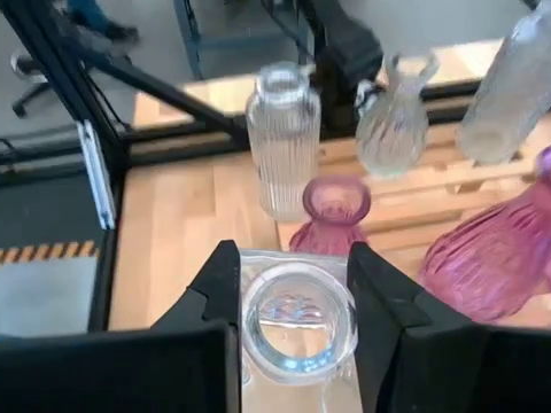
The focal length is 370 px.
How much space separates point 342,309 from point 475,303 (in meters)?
0.19

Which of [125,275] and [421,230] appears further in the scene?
[125,275]

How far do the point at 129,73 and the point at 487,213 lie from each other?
17.63 inches

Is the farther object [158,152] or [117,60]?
[158,152]

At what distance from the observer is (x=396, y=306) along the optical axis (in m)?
0.07

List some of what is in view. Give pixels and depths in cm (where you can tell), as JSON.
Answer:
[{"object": "clear vase", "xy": [297, 321]}, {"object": "small pink vase", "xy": [335, 212], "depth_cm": 20.9}]

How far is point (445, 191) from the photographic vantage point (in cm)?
33.9

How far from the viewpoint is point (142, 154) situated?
2.036ft

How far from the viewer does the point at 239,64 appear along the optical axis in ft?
6.92

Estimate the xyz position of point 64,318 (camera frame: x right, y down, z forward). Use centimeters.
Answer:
(-27.9, 14.8, 47.7)

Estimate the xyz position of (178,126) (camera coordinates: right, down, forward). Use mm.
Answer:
(-170, -139, 641)

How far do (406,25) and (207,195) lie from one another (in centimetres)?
228.9

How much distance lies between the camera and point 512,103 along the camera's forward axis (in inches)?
12.26

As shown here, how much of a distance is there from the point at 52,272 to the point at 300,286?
53.0 centimetres

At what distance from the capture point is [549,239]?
20.3 centimetres

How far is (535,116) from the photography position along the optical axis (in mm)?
318

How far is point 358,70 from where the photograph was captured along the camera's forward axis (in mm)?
475

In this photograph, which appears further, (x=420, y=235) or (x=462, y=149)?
(x=462, y=149)
